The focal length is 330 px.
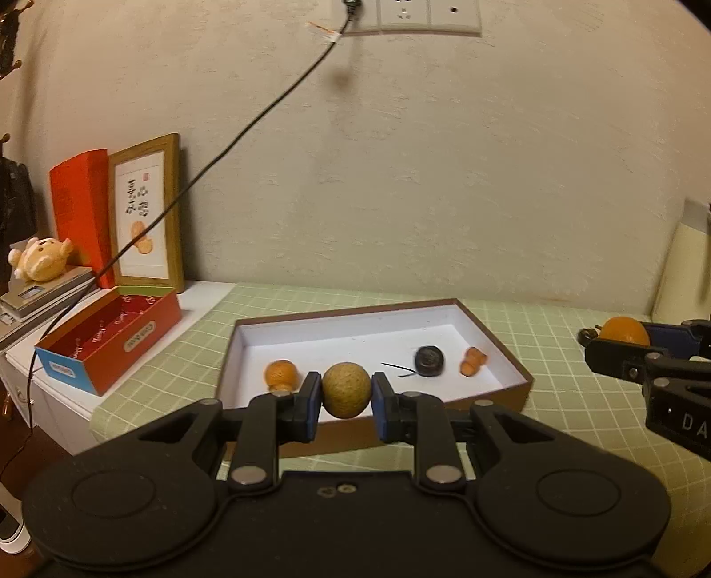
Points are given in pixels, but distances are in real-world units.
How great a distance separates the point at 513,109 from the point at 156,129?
754 millimetres

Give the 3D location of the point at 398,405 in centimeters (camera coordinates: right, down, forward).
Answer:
(1.7, 3.6, 11.0)

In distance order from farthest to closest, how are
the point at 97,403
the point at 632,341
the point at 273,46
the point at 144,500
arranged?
the point at 273,46, the point at 97,403, the point at 632,341, the point at 144,500

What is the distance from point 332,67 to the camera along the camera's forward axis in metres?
0.483

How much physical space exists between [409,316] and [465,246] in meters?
0.191

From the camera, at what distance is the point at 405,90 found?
0.477 metres

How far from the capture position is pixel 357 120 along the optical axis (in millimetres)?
519

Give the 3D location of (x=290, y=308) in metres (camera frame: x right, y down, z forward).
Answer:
(-0.102, 0.011, 0.570)

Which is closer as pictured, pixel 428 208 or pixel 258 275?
pixel 428 208

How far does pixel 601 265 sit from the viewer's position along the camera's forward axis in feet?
1.671

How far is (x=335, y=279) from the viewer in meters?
0.659

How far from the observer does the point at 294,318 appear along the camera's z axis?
46.1 cm

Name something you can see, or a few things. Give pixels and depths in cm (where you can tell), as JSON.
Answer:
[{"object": "black cable", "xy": [261, 115]}, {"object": "dark round fruit", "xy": [429, 361], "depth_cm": 38.8}, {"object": "small orange fruit", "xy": [472, 366], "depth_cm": 38.5}, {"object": "round tan fruit", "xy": [347, 390], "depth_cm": 13.4}, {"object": "plush toy", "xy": [42, 260]}, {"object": "red open box", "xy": [111, 338]}]

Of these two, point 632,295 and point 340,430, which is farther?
point 632,295

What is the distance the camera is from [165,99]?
56.6cm

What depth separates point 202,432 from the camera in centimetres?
7.6

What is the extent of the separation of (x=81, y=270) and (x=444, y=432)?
93.3 centimetres

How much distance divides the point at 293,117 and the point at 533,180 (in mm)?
450
